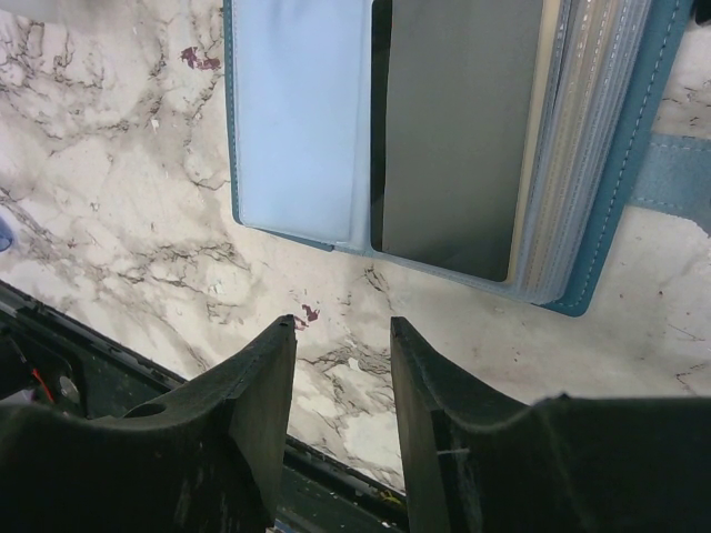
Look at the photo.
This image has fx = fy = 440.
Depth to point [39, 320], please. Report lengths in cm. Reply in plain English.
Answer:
The distance between the lens and point [39, 320] is 41.7 centimeters.
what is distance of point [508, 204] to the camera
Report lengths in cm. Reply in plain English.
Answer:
Point [508, 204] is at a depth of 13.1 centimeters.
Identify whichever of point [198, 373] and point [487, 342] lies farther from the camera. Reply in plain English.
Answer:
Of point [198, 373] and point [487, 342], the one with the larger depth is point [198, 373].
